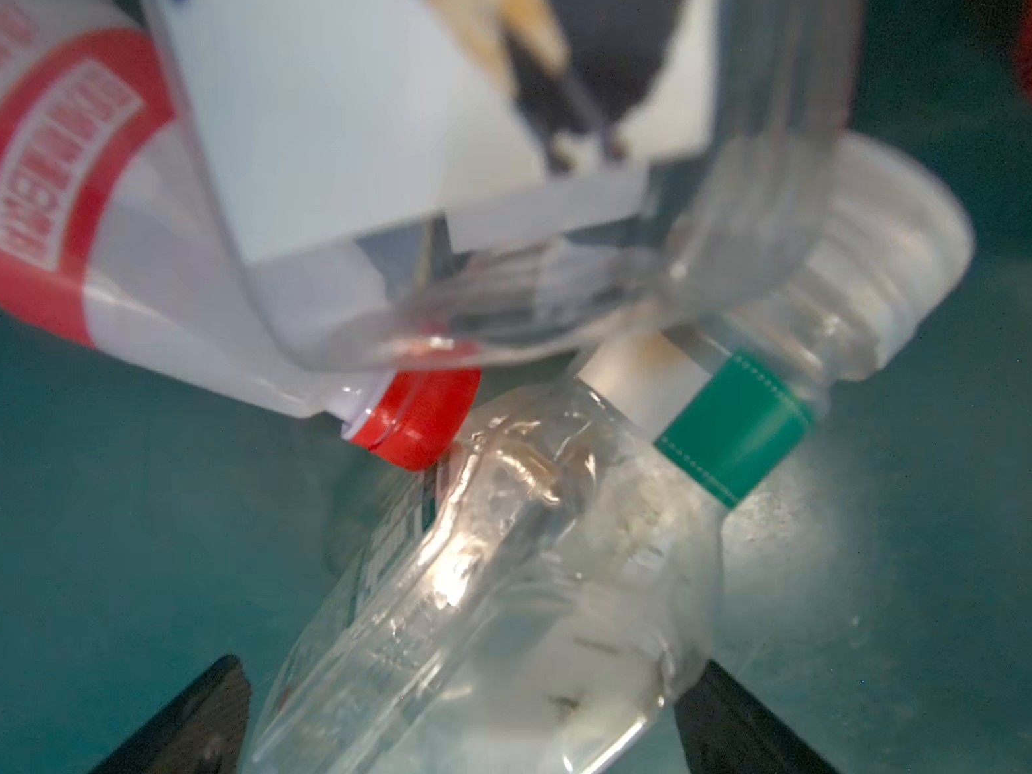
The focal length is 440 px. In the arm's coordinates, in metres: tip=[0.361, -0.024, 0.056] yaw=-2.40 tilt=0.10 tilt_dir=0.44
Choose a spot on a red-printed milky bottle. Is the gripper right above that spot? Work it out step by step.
Red-printed milky bottle: at (16, 182)
Spot straight below the gripper: (470, 512)
Gap right in the picture: about -0.060 m
Gap up in the picture: about 0.086 m
Picture right, in the arm's axes = (cos(yaw), sin(yaw)) = (cos(-2.40), sin(-2.40)) = (-0.737, -0.675)
Picture up, in the arm's axes = (-sin(yaw), cos(yaw)) = (0.675, -0.737)
Move = gap right * picture right + gap up * picture up = -0.060 * (-0.737, -0.675) + 0.086 * (0.675, -0.737) = (0.102, -0.023) m
Goal = tip + move = (0.361, -0.024) + (0.102, -0.023) = (0.463, -0.047) m
Distance to move = sqrt(0.102^2 + (-0.023)^2) = 0.105 m
Lined up (within 0.02 m)? 0.105 >= 0.02, so no
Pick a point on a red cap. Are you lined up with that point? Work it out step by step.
Red cap: at (408, 432)
Spot straight below the gripper: (470, 512)
Gap right in the picture: about -0.011 m
Gap up in the picture: about 0.043 m
Picture right, in the arm's axes = (cos(yaw), sin(yaw)) = (cos(-2.40), sin(-2.40)) = (-0.737, -0.675)
Picture up, in the arm's axes = (-sin(yaw), cos(yaw)) = (0.675, -0.737)
Move = gap right * picture right + gap up * picture up = -0.011 * (-0.737, -0.675) + 0.043 * (0.675, -0.737) = (0.037, -0.024) m
Goal = tip + move = (0.361, -0.024) + (0.037, -0.024) = (0.398, -0.048) m
Distance to move = sqrt(0.037^2 + (-0.024)^2) = 0.044 m
Lined up (within 0.02 m)? 0.044 >= 0.02, so no
